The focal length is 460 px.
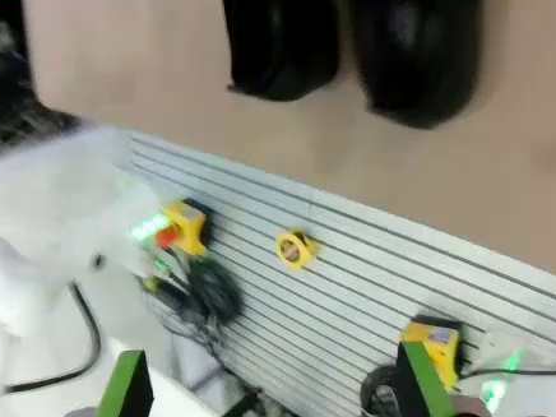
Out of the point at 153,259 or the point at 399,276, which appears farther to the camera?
the point at 153,259

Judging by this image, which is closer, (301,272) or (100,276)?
(301,272)

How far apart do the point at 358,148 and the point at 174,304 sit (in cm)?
70.2

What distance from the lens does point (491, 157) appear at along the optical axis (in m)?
0.338

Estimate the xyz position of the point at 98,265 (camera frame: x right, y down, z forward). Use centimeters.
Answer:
(-34.2, 10.9, 83.7)

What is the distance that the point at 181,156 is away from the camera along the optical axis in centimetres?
84.2

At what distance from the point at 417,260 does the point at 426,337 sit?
0.101m

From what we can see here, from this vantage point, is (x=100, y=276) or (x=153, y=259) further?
(x=100, y=276)

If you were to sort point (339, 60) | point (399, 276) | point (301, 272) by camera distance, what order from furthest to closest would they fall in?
point (301, 272) → point (399, 276) → point (339, 60)

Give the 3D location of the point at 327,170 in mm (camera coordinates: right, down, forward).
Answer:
(48, -38, 455)

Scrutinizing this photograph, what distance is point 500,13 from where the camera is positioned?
0.950ft

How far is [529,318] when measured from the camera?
49.9 centimetres

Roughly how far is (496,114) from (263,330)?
2.188ft

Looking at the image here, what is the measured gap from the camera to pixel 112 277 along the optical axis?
2.062 meters

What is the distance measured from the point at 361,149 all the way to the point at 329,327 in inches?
16.30

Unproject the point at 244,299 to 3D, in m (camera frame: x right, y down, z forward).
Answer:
(-0.065, 0.174, 0.877)

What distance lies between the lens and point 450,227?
0.386 metres

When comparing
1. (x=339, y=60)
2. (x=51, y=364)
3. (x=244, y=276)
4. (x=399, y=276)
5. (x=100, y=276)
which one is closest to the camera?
(x=339, y=60)

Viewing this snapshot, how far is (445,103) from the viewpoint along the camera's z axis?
0.902ft

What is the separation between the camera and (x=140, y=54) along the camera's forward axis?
580 millimetres

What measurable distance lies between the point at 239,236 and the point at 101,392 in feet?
5.339

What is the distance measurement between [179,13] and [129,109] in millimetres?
191

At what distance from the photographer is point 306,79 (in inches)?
14.17
